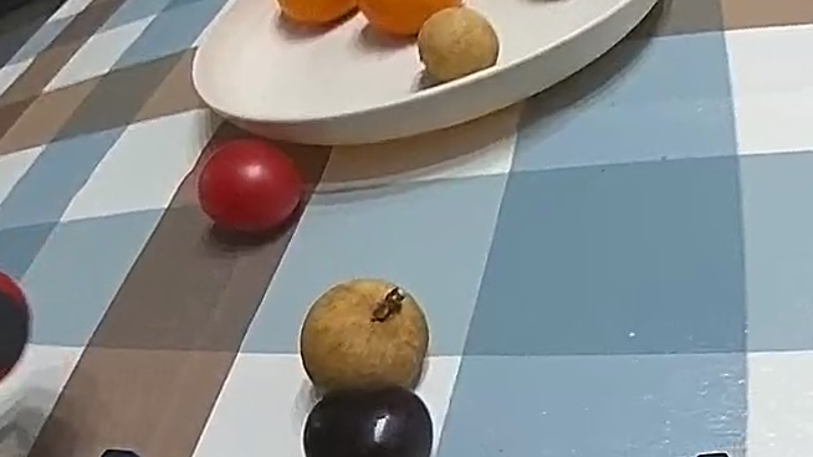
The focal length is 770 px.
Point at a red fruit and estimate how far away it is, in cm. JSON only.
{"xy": [251, 188], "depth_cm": 24.0}
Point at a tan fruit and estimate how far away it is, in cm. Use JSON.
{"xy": [362, 334], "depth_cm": 17.2}
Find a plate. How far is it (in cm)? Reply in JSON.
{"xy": [348, 81], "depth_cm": 29.7}
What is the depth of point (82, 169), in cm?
34.7
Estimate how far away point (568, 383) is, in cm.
17.4
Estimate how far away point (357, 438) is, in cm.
15.8
